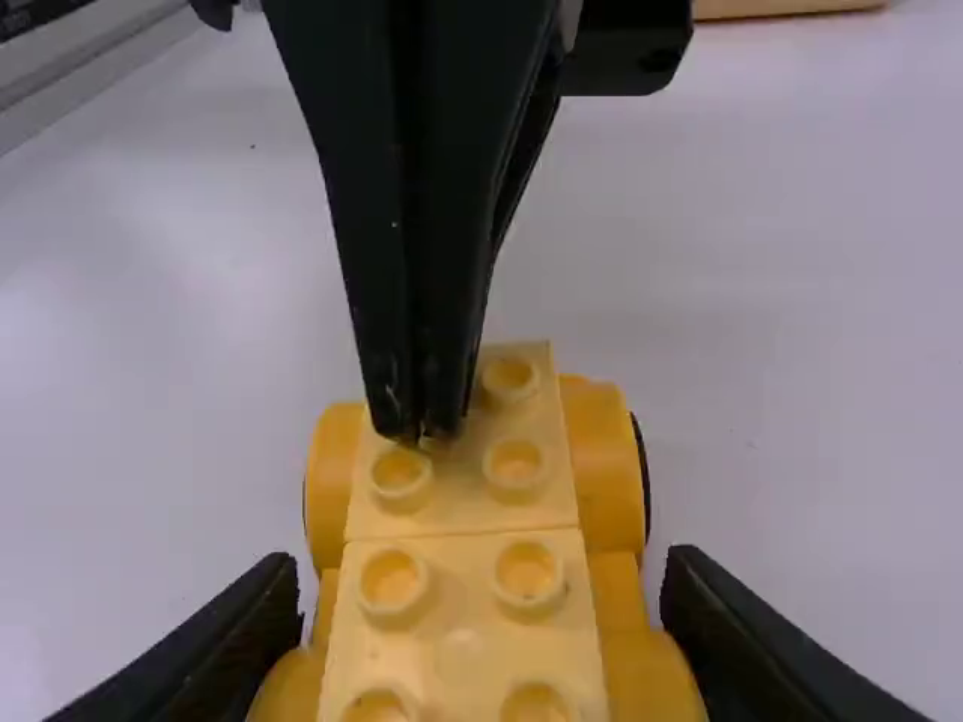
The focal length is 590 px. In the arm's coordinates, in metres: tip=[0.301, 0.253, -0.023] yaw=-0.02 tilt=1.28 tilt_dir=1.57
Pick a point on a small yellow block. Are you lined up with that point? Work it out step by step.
Small yellow block: at (459, 627)
Where the gripper would land if lowered straight down: (487, 584)
Offset right in the picture: about -0.002 m
Offset up in the picture: about -0.016 m
Picture right, in the arm's axes = (cos(yaw), sin(yaw)) = (cos(-0.02), sin(-0.02)) = (1.000, -0.020)
Picture up, in the arm's axes = (-sin(yaw), cos(yaw)) = (0.020, 1.000)
Move = offset right * picture right + offset up * picture up = -0.002 * (1.000, -0.020) + (-0.016) * (0.020, 1.000) = (-0.002, -0.016) m
New position = tip + move = (0.301, 0.253) + (-0.002, -0.016) = (0.299, 0.237) m
Length of the move = sqrt((-0.002)^2 + (-0.016)^2) = 0.016 m
Lined up (within 0.02 m)? 0.016 < 0.02, so yes
